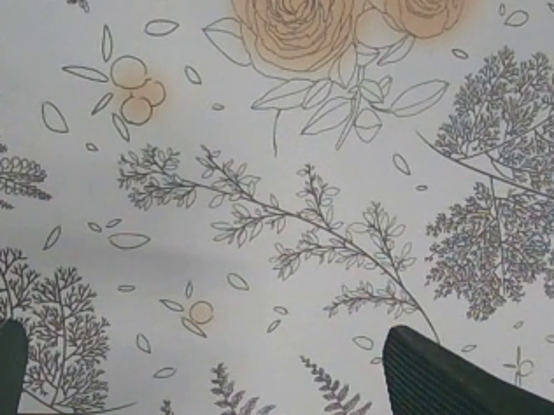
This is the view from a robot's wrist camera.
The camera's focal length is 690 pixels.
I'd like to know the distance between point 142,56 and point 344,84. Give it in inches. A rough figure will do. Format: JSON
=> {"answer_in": 2}
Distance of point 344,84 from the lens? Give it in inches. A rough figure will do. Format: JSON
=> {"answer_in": 8}
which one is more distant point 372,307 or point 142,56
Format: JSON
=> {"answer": "point 372,307"}
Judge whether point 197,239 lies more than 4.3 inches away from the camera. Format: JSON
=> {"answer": true}
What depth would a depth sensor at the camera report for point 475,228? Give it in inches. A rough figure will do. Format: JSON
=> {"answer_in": 9}
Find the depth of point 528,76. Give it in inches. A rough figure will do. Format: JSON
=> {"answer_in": 9}
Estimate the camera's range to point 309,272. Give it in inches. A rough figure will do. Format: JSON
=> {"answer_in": 8}
